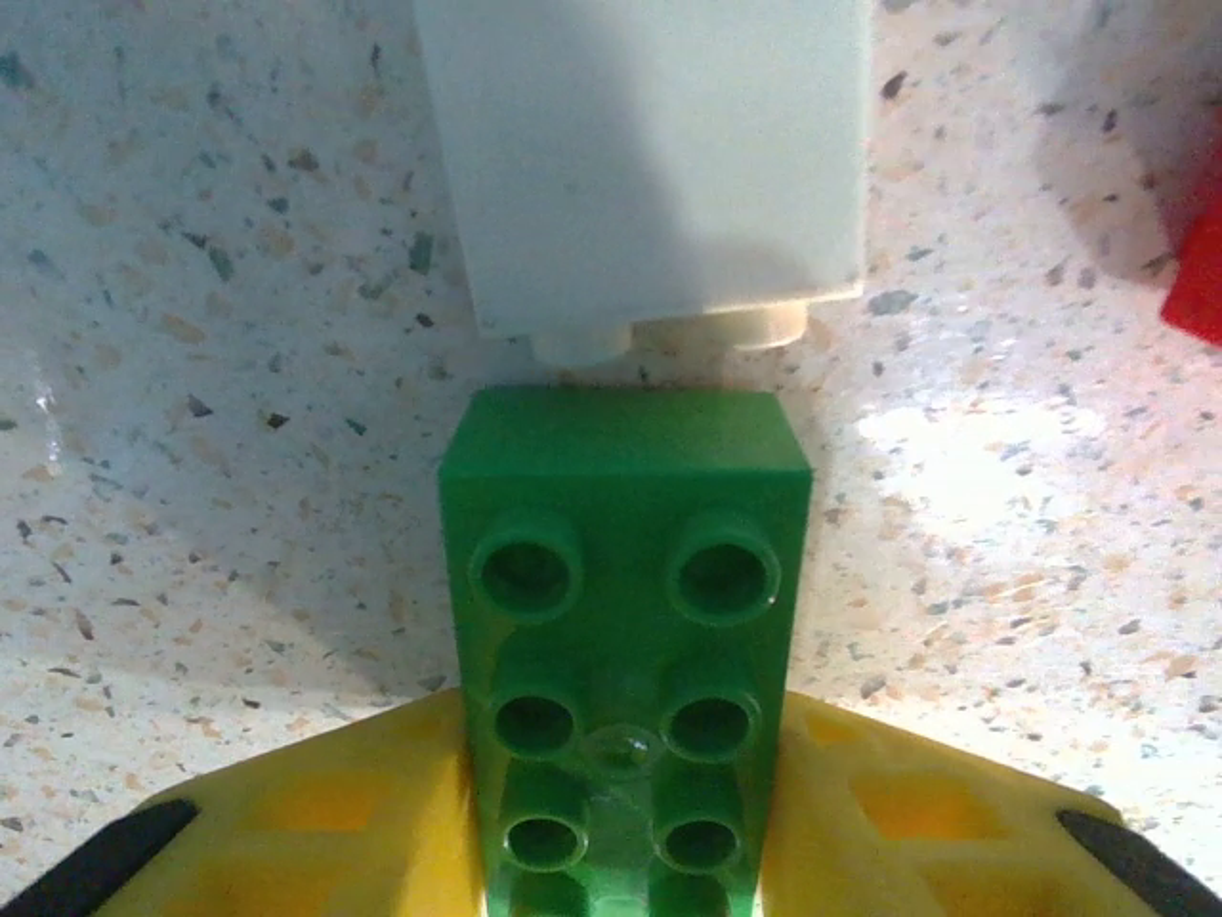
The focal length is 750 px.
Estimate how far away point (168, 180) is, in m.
0.070
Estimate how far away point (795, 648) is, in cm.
9.6
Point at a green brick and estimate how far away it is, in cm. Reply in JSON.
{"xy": [621, 631], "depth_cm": 6.9}
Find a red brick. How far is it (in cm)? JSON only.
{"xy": [1201, 287], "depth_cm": 6.7}
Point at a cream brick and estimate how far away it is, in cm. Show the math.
Pixel: (640, 163)
Endpoints: (447, 184), (865, 184)
Span in the image = 865 - 447 = 418 px
Real span ≈ 3.2 cm
Depth = focal length * real span / span in the image = 750 * 3.2 / 418 = 5.7 cm
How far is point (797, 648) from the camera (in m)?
0.096
